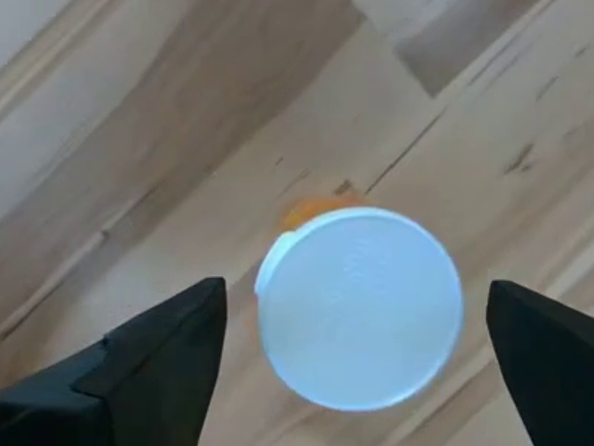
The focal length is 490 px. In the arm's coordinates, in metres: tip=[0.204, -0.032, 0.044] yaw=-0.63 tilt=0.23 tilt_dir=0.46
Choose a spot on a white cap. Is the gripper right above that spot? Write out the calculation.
White cap: at (357, 280)
Spot straight below the gripper: (364, 299)
Gap right in the picture ≈ -0.002 m
Gap up in the picture ≈ 0.005 m
Picture right, in the arm's axes = (cos(yaw), sin(yaw)) = (cos(-0.63), sin(-0.63)) = (0.808, -0.589)
Picture up, in the arm's axes = (-sin(yaw), cos(yaw)) = (0.589, 0.808)
Move = gap right × picture right + gap up × picture up = -0.002 × (0.808, -0.589) + 0.005 × (0.589, 0.808) = (0.001, 0.005) m
New position = tip + move = (0.204, -0.032) + (0.001, 0.005) = (0.205, -0.027) m
Distance to move = √(0.001² + 0.005²) = 0.005 m
Lined up (within 0.02 m)? 0.005 < 0.02, so yes
